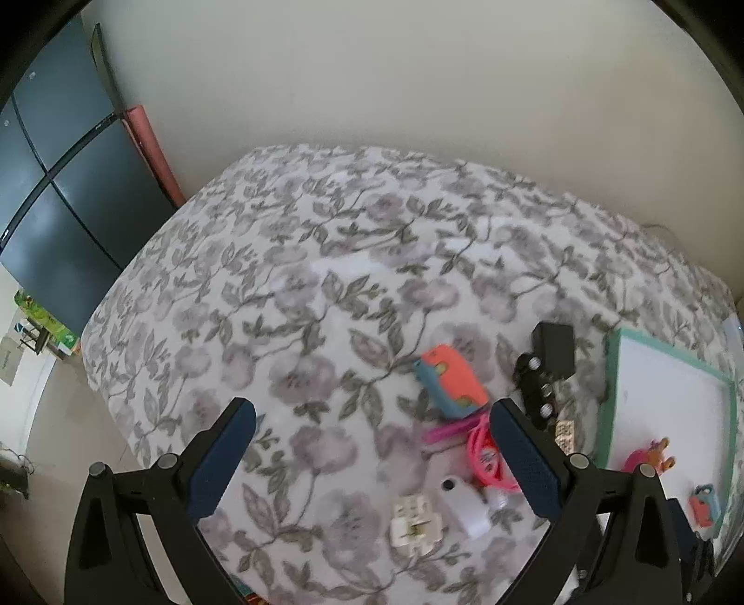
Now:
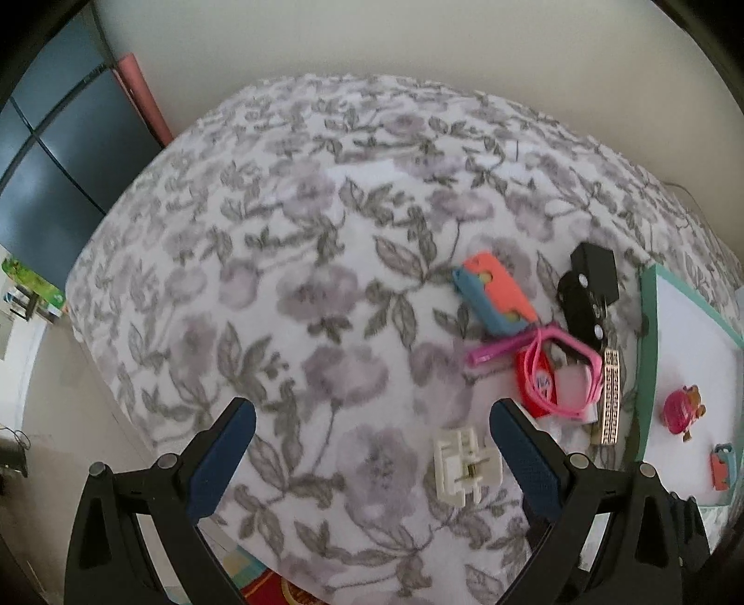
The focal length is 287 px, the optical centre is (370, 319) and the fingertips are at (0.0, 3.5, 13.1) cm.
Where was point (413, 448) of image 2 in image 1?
[377, 508]
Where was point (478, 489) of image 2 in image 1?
[424, 544]
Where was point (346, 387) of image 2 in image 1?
[323, 459]
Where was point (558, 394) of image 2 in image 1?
[503, 469]
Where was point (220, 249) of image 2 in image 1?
[222, 333]
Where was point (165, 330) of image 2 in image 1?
[176, 400]
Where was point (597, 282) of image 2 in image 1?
[552, 360]
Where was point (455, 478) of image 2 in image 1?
[401, 535]
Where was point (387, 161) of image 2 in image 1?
[365, 253]
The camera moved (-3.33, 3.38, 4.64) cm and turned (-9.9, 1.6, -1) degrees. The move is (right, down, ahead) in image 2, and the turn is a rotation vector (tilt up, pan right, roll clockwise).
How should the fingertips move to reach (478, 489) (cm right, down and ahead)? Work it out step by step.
Match in image 1: (424, 544)
Lens distortion: too large to triangulate
Depth by eye ≈ 14.0 cm
Right of the camera ≈ 6.4 cm
Down from the camera ≈ 10.1 cm
Offset = (right, down, depth) - fingertips = (6.4, 10.1, 14.0) - (0.0, 3.5, 13.1) = (6.4, 6.6, 0.9) cm
Between the fingers? no
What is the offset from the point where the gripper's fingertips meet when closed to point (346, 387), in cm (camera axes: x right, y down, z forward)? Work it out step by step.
Match in image 1: (323, 459)
Lens distortion: too large to triangulate
Depth by eye ≈ 20.8 cm
Right of the camera = (x - centre x) * depth / focal length = (346 - 370) * 20.8 / 287 = -1.7 cm
Down from the camera = (y - centre y) * depth / focal length = (387 - 319) * 20.8 / 287 = 4.9 cm
Offset = (right, down, depth) - fingertips = (-1.7, 4.9, 20.8) - (0.0, 3.5, 13.1) = (-1.7, 1.4, 7.7) cm
Between the fingers? no
